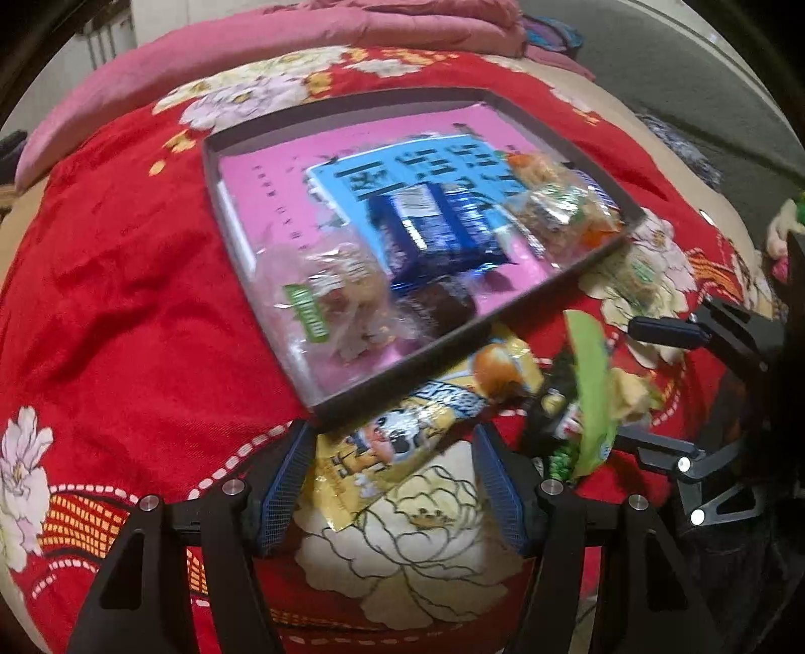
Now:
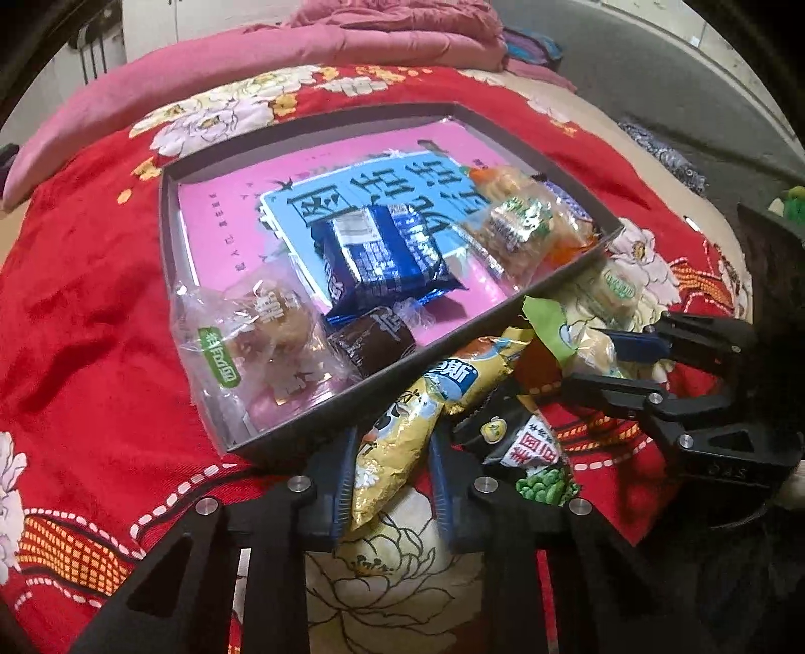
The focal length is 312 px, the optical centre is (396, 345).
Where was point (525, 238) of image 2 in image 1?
[564, 220]
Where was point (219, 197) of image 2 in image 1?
[264, 169]
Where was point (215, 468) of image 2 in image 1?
[281, 428]
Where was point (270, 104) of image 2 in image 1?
[305, 82]
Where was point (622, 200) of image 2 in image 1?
[643, 190]
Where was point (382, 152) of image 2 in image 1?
[421, 133]
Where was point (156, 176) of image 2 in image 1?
[189, 148]
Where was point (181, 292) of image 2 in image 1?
[261, 251]
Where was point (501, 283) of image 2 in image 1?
[542, 261]
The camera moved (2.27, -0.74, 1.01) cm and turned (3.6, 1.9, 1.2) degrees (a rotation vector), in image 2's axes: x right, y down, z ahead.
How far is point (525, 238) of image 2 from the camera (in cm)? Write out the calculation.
Same point in image 1: (564, 220)
Lens distortion: too large to triangulate
Estimated depth ≈ 15.8 cm
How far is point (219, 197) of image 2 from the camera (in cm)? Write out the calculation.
Same point in image 1: (264, 169)
Lens distortion: too large to triangulate
Estimated depth ≈ 18.1 cm
